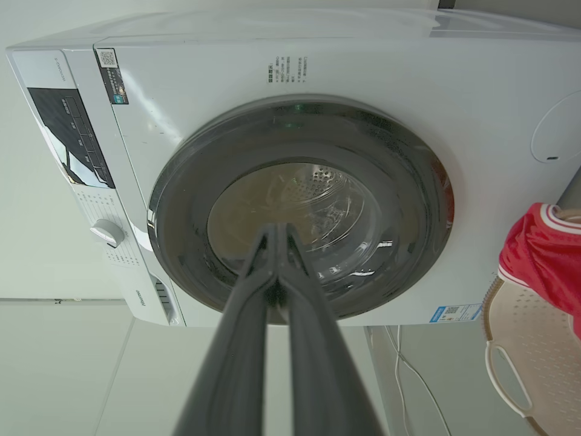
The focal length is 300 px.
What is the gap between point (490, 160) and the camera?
46.1 cm

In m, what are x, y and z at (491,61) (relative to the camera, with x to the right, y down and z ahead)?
(0.246, -0.192, 0.371)

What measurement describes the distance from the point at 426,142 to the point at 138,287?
2.006ft

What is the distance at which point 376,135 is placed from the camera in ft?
1.258

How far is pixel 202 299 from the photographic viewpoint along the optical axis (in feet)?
1.926

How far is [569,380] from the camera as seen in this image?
0.470 metres

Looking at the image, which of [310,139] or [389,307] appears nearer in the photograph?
[310,139]

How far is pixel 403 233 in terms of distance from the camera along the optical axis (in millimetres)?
514

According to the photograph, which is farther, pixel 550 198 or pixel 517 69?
pixel 550 198

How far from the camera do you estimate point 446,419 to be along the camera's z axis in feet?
3.119

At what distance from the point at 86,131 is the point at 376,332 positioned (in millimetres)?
1470

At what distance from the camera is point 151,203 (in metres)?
0.435

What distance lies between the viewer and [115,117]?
0.388 meters

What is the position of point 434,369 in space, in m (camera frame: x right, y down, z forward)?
(0.482, 0.508, 1.028)

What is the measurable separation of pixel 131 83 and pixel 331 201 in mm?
363

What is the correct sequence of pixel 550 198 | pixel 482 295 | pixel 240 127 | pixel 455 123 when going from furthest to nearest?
pixel 482 295 > pixel 550 198 > pixel 455 123 > pixel 240 127

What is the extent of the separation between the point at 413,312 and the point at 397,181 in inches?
15.93
